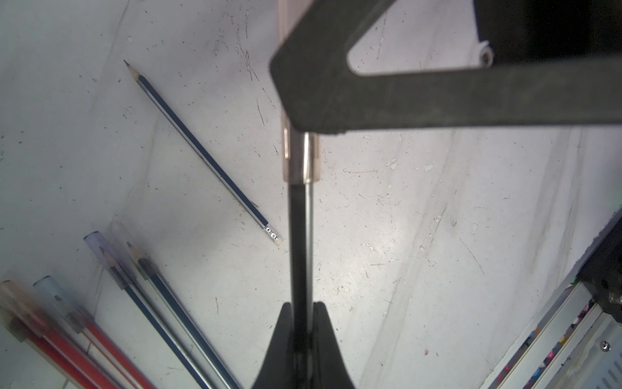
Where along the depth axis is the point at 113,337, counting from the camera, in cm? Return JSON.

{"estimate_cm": 17.2}

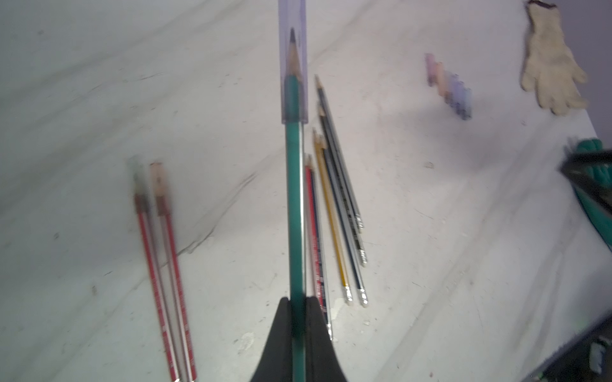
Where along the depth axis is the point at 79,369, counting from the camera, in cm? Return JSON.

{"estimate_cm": 16.9}

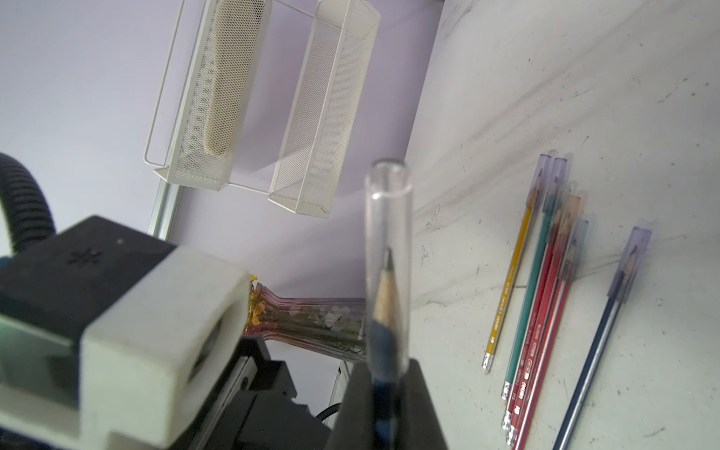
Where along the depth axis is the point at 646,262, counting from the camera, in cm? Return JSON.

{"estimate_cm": 18.9}

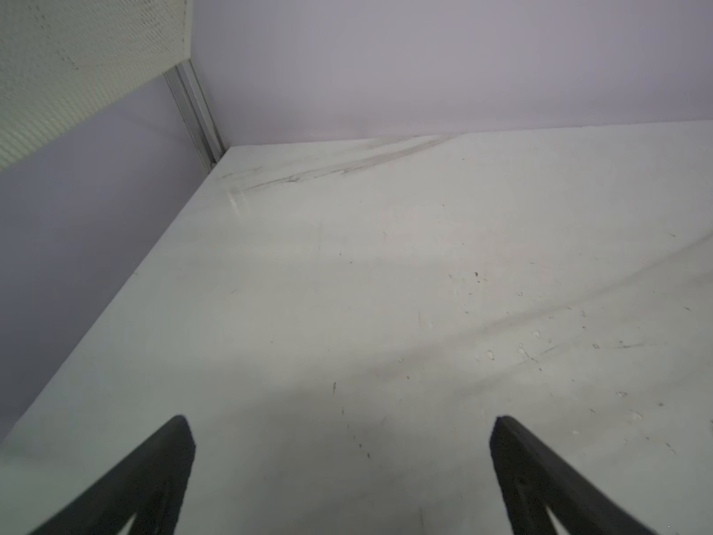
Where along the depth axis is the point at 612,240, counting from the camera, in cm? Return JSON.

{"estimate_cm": 23.9}

